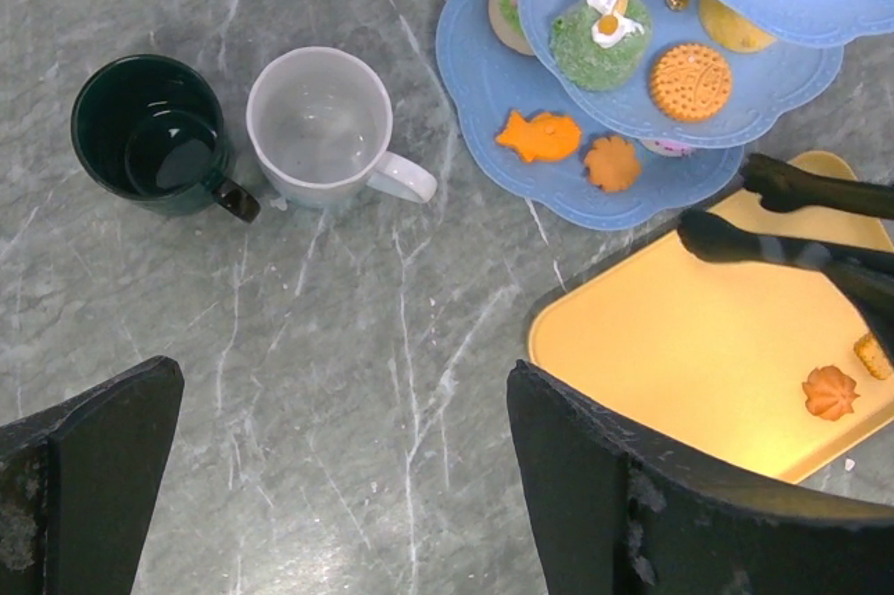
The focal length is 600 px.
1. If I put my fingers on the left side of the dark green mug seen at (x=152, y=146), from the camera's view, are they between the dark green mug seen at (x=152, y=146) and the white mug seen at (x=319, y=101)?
no
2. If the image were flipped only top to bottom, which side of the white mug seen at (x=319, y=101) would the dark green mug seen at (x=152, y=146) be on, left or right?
left
